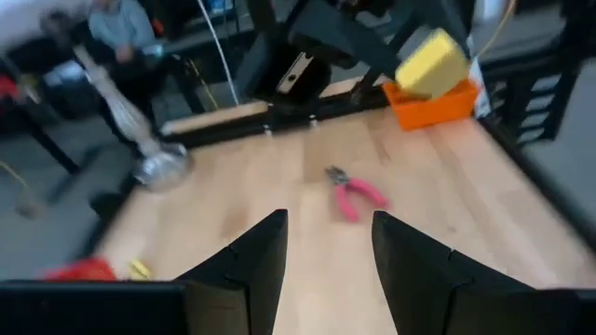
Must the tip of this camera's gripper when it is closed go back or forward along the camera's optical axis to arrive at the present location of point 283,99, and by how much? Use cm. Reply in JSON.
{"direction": "forward", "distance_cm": 10.7}

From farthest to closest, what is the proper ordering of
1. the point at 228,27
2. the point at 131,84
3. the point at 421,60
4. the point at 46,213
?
the point at 46,213, the point at 131,84, the point at 228,27, the point at 421,60

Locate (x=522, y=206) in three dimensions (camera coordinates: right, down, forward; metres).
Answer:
(0.299, 0.048, 0.402)

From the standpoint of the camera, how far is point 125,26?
2.26m

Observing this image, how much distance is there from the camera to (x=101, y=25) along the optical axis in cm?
230.2

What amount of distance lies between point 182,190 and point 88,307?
0.64 m

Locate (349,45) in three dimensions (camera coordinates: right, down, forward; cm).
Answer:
(2.6, -6.8, 16.2)

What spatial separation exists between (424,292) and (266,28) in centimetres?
16.6

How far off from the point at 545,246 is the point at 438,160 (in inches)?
7.77

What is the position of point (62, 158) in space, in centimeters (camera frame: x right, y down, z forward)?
(-222.2, -11.3, 278.6)

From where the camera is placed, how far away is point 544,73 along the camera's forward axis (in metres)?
0.62

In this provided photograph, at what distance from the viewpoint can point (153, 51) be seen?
200.9cm

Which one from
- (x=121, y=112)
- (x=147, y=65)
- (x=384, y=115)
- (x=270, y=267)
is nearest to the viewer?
(x=270, y=267)

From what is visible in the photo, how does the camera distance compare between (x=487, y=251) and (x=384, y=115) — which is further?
(x=384, y=115)

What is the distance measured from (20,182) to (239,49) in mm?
3328

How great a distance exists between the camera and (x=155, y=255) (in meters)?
0.51

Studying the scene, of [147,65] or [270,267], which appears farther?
[147,65]

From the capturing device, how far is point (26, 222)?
2.42m

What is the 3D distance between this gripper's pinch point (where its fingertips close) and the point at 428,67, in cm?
7.2

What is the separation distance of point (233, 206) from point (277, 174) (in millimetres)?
105

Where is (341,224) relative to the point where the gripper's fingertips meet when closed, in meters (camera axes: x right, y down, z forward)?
(0.051, 0.063, 0.348)

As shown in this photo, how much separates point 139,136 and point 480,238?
0.63m

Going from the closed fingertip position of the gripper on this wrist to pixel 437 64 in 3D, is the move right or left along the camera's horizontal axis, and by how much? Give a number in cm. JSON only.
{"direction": "right", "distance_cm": 4.3}

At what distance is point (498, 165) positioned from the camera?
46.9 cm

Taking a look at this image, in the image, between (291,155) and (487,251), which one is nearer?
(487,251)

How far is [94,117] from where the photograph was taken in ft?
13.16

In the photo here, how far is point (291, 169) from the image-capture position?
1.943 feet
